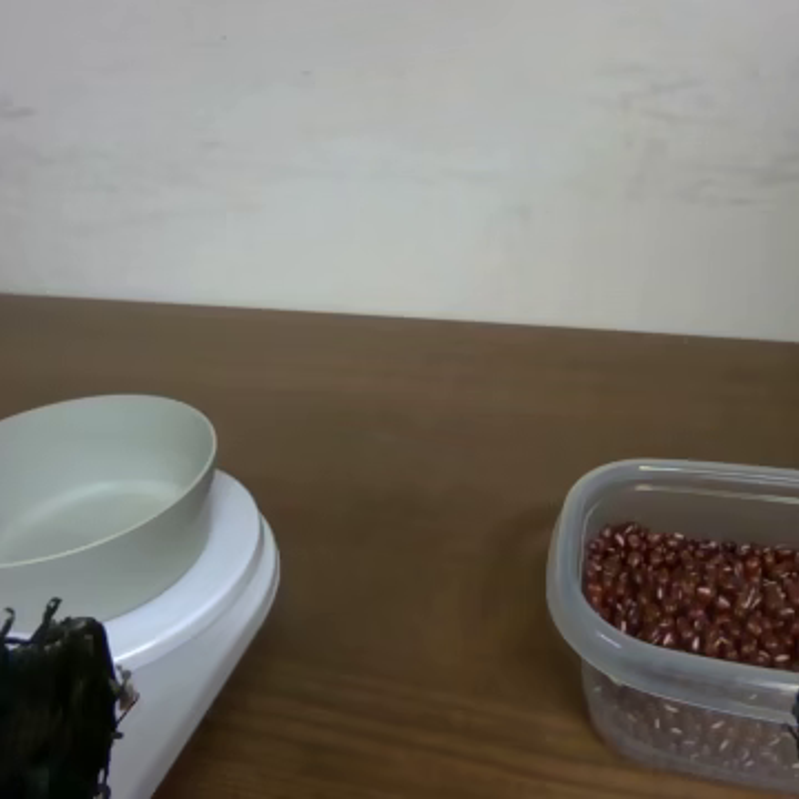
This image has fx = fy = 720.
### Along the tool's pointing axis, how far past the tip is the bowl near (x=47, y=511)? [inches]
Approximately 8.2 in

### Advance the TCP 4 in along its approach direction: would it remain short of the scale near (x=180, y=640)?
Yes

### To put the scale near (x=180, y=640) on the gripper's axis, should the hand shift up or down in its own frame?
Down

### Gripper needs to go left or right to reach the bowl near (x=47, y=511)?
Left

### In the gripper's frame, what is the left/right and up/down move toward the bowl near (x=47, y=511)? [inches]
Left 7.8 in, down 4.5 in

